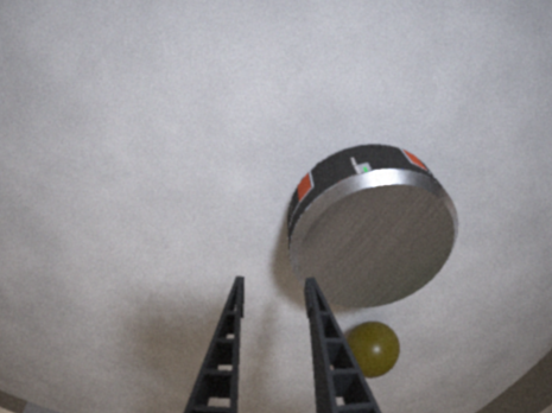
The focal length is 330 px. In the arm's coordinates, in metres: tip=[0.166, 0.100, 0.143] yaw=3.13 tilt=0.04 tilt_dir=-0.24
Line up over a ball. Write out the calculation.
Ball: at (374, 348)
Spot straight below the gripper: (274, 213)
Gap right in the picture ≈ 0.072 m
Gap up in the picture ≈ -0.082 m
Picture right, in the arm's axes = (cos(yaw), sin(yaw)) = (cos(3.13), sin(3.13)) = (-1.000, 0.012)
Picture up, in the arm's axes = (-sin(yaw), cos(yaw)) = (-0.012, -1.000)
Move = gap right × picture right + gap up × picture up = 0.072 × (-1.000, 0.012) + (-0.082) × (-0.012, -1.000) = (-0.071, 0.083) m
New position = tip + move = (0.166, 0.100) + (-0.071, 0.083) = (0.095, 0.183) m
Length of the move = √((-0.071)² + 0.083²) = 0.109 m
Lined up before the move (within 0.02 m)? 0.109 ≥ 0.02, so no
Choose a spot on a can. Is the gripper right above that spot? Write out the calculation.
Can: at (369, 226)
Spot straight below the gripper: (274, 213)
Gap right in the picture ≈ 0.039 m
Gap up in the picture ≈ 0.020 m (measured in the arm's xy plane; from this camera angle, the point appears below the landing spot)
Picture right, in the arm's axes = (cos(yaw), sin(yaw)) = (cos(3.13), sin(3.13)) = (-1.000, 0.012)
Picture up, in the arm's axes = (-sin(yaw), cos(yaw)) = (-0.012, -1.000)
Move = gap right × picture right + gap up × picture up = 0.039 × (-1.000, 0.012) + 0.020 × (-0.012, -1.000) = (-0.039, -0.020) m
New position = tip + move = (0.166, 0.100) + (-0.039, -0.020) = (0.127, 0.080) m
Length of the move = √((-0.039)² + (-0.020)²) = 0.044 m
Lined up (within 0.02 m)? 0.044 ≥ 0.02, so no
